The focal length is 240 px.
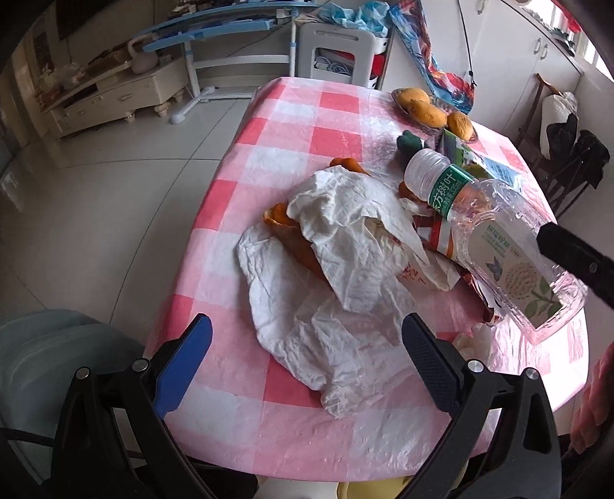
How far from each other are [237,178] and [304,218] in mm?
91

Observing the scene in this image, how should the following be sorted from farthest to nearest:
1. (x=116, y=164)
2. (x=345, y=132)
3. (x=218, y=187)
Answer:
(x=116, y=164) → (x=345, y=132) → (x=218, y=187)

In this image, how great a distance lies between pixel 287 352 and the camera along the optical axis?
0.12 m

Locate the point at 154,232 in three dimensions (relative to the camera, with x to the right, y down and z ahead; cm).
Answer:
(-49.2, -5.4, 66.0)

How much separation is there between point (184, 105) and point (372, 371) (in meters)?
1.54

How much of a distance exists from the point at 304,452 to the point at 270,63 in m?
1.52

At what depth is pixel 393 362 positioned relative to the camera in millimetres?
125

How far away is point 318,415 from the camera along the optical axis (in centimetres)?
11.3

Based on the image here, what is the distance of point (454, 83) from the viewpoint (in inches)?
28.76

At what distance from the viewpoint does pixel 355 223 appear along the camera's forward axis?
13.8 centimetres

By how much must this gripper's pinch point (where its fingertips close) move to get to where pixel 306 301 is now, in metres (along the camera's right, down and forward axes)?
(0.001, -0.003, 0.010)

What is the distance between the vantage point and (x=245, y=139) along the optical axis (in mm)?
227

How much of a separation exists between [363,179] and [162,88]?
1.36 metres

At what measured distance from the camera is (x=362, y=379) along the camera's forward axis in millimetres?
114

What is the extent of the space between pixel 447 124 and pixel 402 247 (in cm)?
27.6

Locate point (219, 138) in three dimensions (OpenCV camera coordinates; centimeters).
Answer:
(-37.6, -48.6, 91.2)

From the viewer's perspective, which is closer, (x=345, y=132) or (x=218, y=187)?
(x=218, y=187)

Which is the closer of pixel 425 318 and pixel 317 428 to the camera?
pixel 317 428

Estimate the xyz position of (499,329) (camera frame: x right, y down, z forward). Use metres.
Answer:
(0.164, 0.068, 0.142)

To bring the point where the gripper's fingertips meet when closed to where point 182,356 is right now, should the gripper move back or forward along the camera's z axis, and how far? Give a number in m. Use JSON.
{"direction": "back", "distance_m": 0.053}

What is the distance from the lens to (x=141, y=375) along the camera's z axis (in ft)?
0.18

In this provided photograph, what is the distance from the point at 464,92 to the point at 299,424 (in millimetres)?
1316

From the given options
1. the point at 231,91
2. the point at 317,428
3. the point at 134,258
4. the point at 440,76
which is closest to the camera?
the point at 317,428

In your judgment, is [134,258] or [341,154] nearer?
[341,154]

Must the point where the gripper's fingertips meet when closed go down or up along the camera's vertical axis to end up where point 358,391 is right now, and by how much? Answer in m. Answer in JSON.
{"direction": "down", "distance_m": 0.044}

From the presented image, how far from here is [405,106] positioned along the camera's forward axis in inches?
10.75

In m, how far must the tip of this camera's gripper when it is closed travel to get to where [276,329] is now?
0.02
